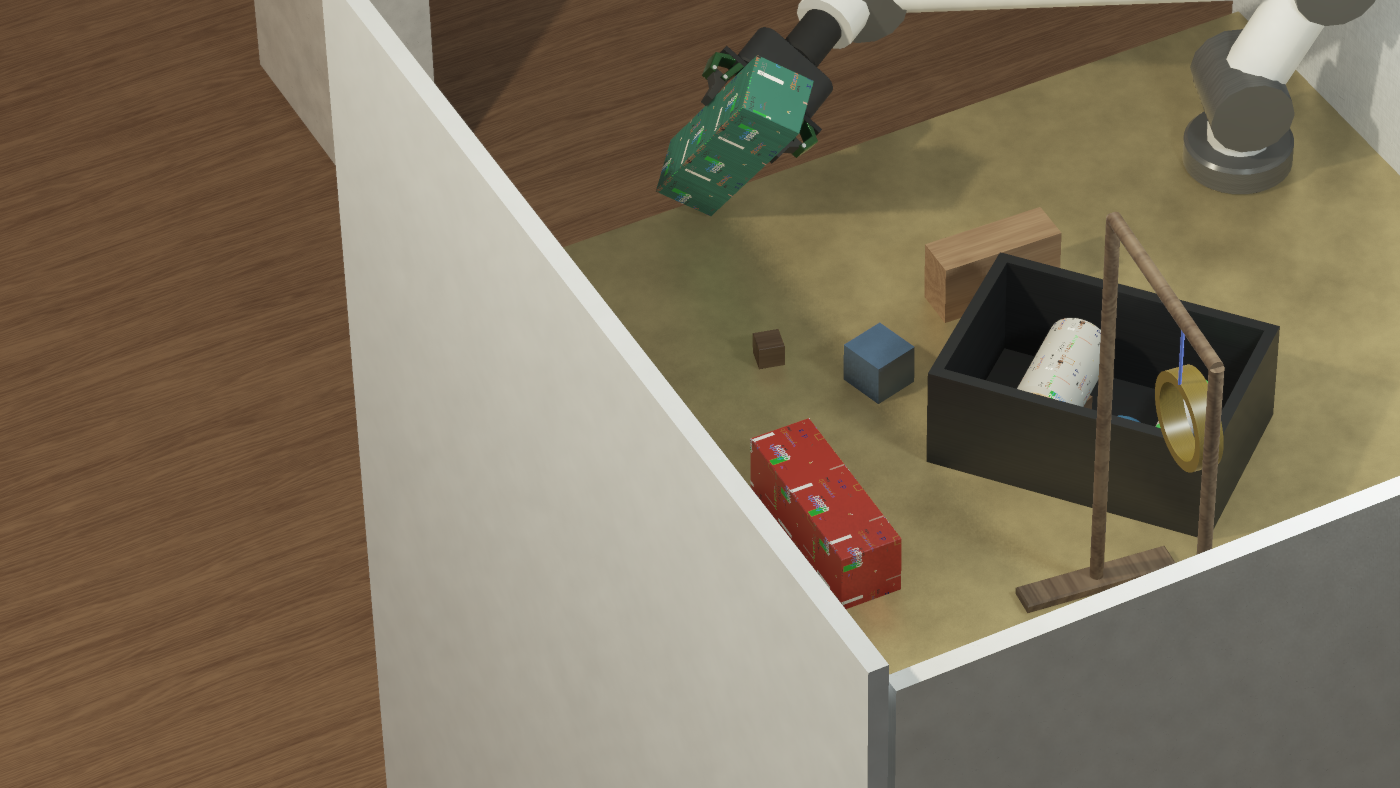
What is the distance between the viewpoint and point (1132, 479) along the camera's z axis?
16.967 feet

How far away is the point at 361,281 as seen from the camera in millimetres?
5373

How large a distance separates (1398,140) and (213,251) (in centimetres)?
197.4

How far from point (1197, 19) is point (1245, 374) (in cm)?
218.3

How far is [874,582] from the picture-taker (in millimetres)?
5113

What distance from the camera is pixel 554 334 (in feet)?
15.970

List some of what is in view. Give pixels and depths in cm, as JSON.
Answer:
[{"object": "cube", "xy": [768, 349], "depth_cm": 536.5}, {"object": "box", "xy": [735, 135], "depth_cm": 539.9}]

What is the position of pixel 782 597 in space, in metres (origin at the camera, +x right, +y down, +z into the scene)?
(0.072, 0.177, 4.542)

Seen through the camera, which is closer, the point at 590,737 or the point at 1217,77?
the point at 590,737

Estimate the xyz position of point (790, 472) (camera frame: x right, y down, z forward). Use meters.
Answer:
(0.089, 0.078, 5.163)

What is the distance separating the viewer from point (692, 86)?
721.1 cm

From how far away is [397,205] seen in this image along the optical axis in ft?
16.983

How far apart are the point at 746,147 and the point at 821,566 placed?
0.517 metres

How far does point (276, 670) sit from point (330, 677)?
2.67 inches

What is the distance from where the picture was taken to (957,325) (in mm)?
5246

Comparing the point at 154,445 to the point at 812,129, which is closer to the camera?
the point at 812,129

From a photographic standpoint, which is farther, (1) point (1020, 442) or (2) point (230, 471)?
(2) point (230, 471)

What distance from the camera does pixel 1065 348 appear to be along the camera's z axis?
524.5 centimetres
